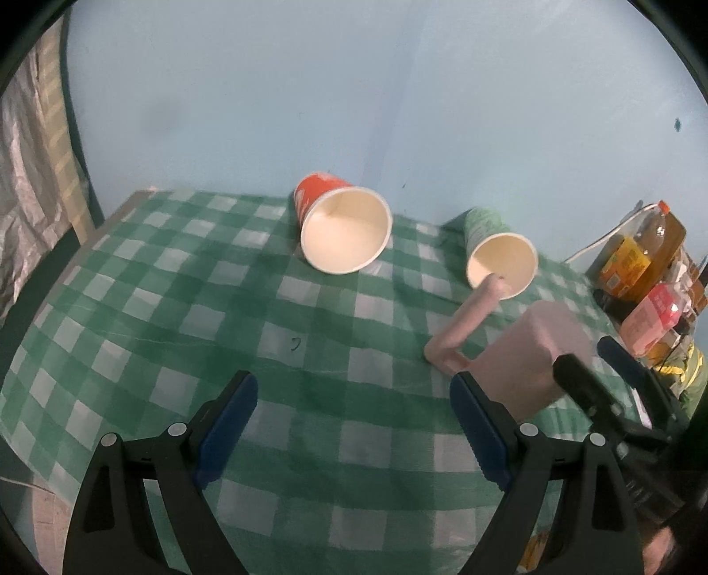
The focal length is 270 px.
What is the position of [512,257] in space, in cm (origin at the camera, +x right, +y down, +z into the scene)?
(19.5, -4.9, 28.7)

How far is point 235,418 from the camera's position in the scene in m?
0.085

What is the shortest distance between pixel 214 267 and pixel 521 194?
421 mm

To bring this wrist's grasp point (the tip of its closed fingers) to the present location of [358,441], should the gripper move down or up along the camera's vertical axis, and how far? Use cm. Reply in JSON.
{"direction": "down", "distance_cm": 6.1}

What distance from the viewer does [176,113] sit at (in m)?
0.240

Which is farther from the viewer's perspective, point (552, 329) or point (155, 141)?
point (155, 141)

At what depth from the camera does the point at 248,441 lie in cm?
14.6

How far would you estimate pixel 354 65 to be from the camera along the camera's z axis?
0.733 ft

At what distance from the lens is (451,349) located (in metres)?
0.202

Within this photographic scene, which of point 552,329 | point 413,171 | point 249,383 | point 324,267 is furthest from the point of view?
point 413,171

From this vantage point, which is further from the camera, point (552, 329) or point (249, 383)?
point (552, 329)

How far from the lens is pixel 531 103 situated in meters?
0.229

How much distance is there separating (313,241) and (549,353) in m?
0.222

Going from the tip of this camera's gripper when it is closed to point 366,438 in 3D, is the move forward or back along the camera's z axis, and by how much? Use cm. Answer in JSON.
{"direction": "forward", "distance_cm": 3.5}

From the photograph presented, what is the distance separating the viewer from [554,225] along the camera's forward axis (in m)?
0.368

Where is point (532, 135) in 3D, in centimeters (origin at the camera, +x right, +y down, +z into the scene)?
(25.0, -22.4, 26.3)

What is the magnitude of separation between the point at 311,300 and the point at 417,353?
0.101 m

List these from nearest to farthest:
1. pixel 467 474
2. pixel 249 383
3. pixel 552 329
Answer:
pixel 249 383
pixel 552 329
pixel 467 474

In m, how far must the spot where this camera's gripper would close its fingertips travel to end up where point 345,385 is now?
0.066

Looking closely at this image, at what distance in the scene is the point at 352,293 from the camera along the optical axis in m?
0.253

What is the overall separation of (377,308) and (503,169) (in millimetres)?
276

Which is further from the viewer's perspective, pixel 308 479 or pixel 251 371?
pixel 251 371

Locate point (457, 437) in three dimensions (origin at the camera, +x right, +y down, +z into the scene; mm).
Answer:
(81, 107, 177)

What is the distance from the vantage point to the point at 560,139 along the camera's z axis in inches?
10.07

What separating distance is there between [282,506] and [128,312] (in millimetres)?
198

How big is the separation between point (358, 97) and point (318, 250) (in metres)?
0.191

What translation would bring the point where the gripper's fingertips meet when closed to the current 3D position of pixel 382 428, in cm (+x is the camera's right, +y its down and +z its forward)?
(2.1, 5.6, 4.3)
